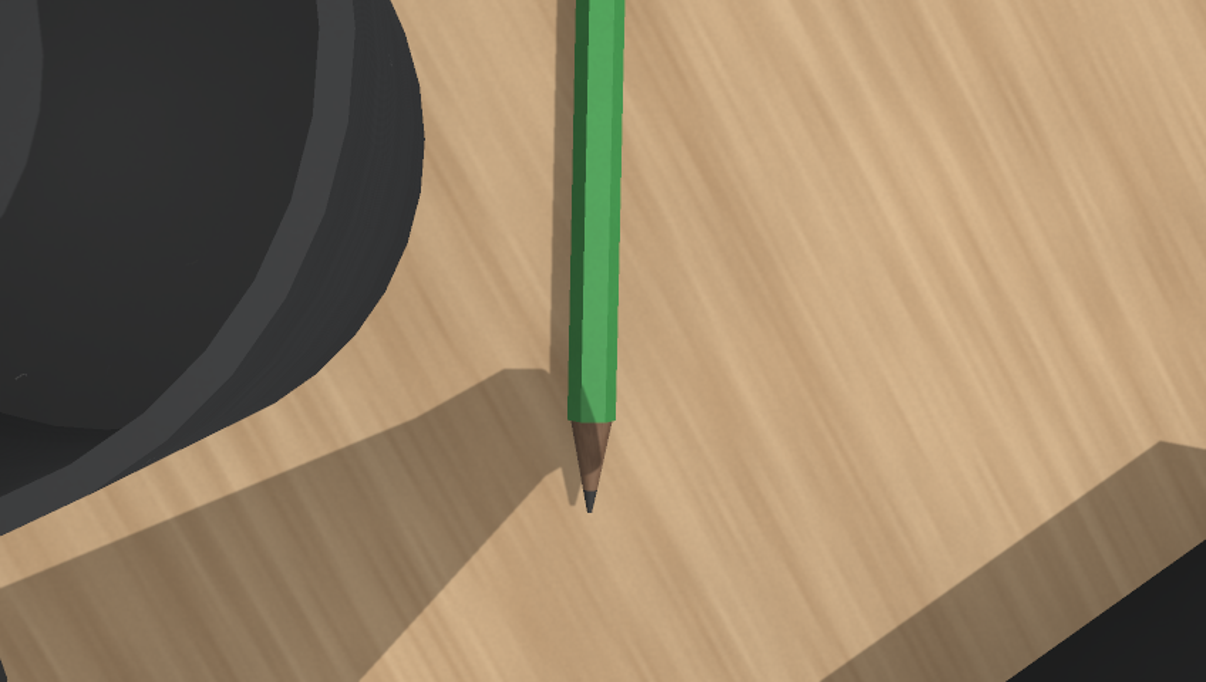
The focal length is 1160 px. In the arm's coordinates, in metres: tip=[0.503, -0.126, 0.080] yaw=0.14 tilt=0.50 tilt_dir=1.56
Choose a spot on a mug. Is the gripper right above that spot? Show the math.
Mug: pixel (187, 219)
Going straight down, the gripper lands at: (563, 473)
Error right in the picture ≈ -0.055 m
Error up in the picture ≈ 0.037 m
Picture right, in the arm's axes = (cos(yaw), sin(yaw)) = (cos(0.14), sin(0.14)) = (0.990, 0.140)
Picture up, in the arm's axes = (-sin(yaw), cos(yaw)) = (-0.140, 0.990)
Move = error right × picture right + error up × picture up = -0.055 × (0.990, 0.140) + 0.037 × (-0.140, 0.990) = (-0.060, 0.029) m
Goal = tip + move = (0.503, -0.126) + (-0.060, 0.029) = (0.443, -0.097) m
Distance to move = √((-0.060)² + 0.029²) = 0.067 m
Lined up (within 0.02 m)? 0.067 ≥ 0.02, so no
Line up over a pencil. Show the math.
Pencil: pixel (595, 233)
Going straight down, the gripper lands at: (563, 473)
Error right in the picture ≈ 0.003 m
Error up in the picture ≈ 0.036 m
Picture right, in the arm's axes = (cos(yaw), sin(yaw)) = (cos(0.14), sin(0.14)) = (0.990, 0.140)
Picture up, in the arm's axes = (-sin(yaw), cos(yaw)) = (-0.140, 0.990)
Move = error right × picture right + error up × picture up = 0.003 × (0.990, 0.140) + 0.036 × (-0.140, 0.990) = (-0.002, 0.036) m
Goal = tip + move = (0.503, -0.126) + (-0.002, 0.036) = (0.501, -0.090) m
Distance to move = √((-0.002)² + 0.036²) = 0.036 m
Already lined up (within 0.02 m)? 0.036 ≥ 0.02, so no
